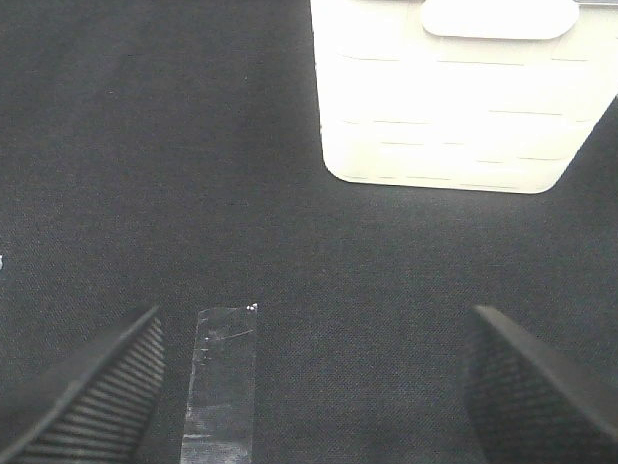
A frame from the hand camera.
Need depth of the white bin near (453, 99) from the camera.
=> 34 centimetres
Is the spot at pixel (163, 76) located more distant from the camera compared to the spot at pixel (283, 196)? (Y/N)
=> Y
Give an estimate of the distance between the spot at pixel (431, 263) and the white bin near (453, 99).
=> 13 centimetres
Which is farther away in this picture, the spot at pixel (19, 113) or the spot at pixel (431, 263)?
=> the spot at pixel (19, 113)
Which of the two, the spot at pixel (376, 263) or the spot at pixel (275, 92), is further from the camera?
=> the spot at pixel (275, 92)
